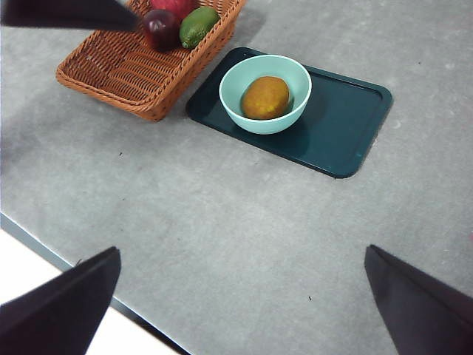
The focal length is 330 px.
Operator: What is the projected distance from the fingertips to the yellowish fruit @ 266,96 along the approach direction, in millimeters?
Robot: About 345 millimeters.
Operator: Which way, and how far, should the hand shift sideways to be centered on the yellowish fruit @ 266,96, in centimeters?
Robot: 3.1 centimeters right.
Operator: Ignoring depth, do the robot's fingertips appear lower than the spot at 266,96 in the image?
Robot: Yes.
